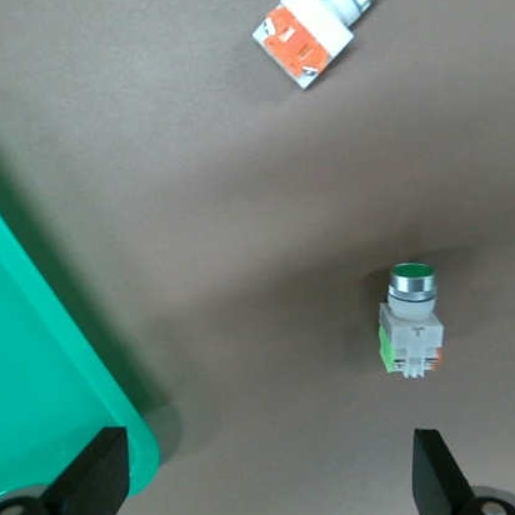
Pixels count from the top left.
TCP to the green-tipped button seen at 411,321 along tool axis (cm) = 12
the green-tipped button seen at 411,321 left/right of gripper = right
